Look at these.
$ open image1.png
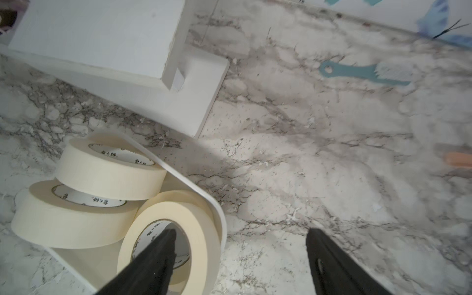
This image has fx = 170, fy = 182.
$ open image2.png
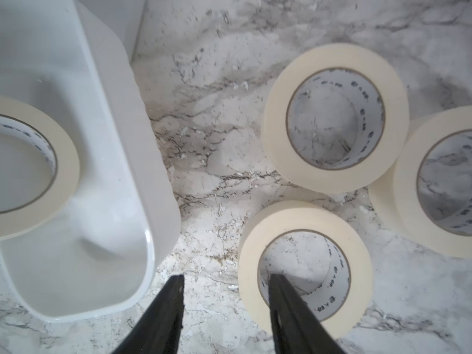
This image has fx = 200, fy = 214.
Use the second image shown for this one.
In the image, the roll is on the right.
